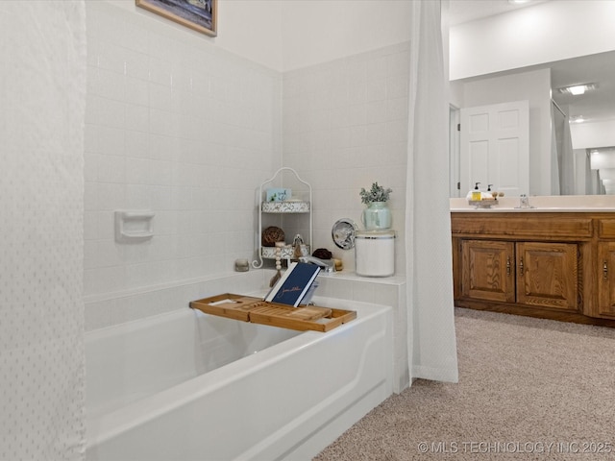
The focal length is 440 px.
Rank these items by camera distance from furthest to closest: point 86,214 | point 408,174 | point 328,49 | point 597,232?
1. point 597,232
2. point 328,49
3. point 408,174
4. point 86,214

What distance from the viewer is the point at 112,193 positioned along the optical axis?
1.90m

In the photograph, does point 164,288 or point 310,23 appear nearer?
point 164,288

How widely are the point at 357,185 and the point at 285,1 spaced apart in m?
1.30

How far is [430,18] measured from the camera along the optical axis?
2137 mm

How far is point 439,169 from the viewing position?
2117 mm

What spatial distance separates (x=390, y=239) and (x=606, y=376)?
51.9 inches

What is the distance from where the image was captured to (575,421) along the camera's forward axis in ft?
5.91

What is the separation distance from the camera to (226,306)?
2.08m

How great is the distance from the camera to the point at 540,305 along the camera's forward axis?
134 inches

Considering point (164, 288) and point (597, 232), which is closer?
point (164, 288)

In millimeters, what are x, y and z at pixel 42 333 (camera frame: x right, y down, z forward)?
(-494, 193, 825)

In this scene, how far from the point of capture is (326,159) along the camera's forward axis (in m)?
2.64

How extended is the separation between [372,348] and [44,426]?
1.38m

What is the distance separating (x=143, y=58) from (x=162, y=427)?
1625mm

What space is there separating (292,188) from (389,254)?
33.0 inches

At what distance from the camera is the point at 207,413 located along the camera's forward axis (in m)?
1.19

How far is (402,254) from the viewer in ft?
7.67

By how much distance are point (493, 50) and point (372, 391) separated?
3.54 meters

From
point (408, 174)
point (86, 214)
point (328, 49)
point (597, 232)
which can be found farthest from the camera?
point (597, 232)

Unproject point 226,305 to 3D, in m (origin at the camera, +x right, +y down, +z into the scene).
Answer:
(-0.39, 0.36, 2.11)

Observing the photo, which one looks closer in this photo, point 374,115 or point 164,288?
point 164,288

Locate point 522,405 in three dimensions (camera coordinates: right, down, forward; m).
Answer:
(0.95, 0.77, 1.95)
